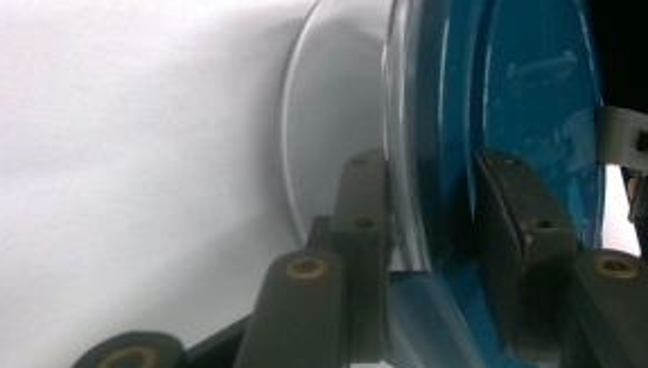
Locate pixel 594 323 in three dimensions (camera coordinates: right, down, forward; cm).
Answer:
(3.4, 1.8, 5.8)

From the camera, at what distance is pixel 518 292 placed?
0.07 meters

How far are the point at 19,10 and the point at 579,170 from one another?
19.3 cm

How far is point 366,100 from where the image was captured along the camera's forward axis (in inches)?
6.14

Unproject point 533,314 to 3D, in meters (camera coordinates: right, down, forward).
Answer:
(0.034, 0.021, 0.076)

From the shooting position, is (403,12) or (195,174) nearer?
(403,12)

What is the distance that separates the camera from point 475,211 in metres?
0.10

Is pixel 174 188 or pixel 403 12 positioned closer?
pixel 403 12

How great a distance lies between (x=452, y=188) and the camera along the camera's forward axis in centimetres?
9.9

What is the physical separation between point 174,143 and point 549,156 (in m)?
0.13

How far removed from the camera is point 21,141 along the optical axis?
113 mm

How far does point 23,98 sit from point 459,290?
0.337 ft

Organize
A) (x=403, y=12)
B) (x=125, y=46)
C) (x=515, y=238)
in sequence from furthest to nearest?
(x=125, y=46) > (x=403, y=12) > (x=515, y=238)

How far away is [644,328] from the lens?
0.175 ft

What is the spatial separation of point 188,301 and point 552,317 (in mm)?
94

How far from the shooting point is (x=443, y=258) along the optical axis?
0.315 feet

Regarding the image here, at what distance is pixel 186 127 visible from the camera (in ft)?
0.46
